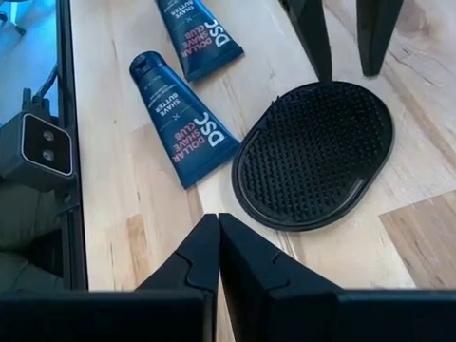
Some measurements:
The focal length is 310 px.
Not the length, the width: how wide is the dark round brush at (314, 155)? Use a full sentence. Answer: The span of the dark round brush at (314, 155) from edge to edge is 96 mm.
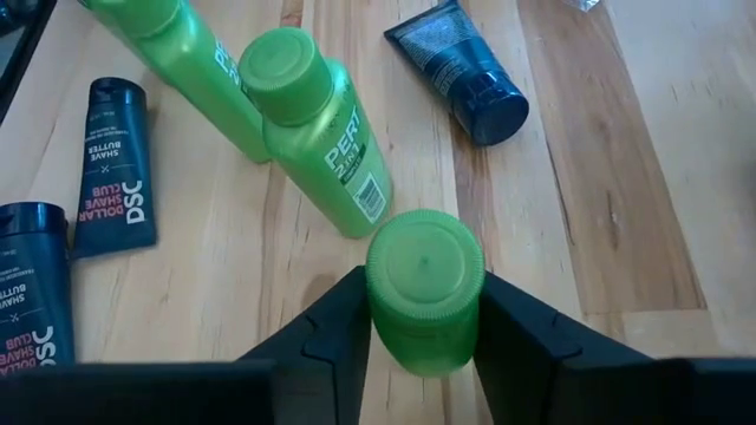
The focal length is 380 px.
Not the length, the width: how wide is the upright little green bottle at (424, 283)? Use a full sentence. Answer: The span of the upright little green bottle at (424, 283) from edge to edge is 24 mm.
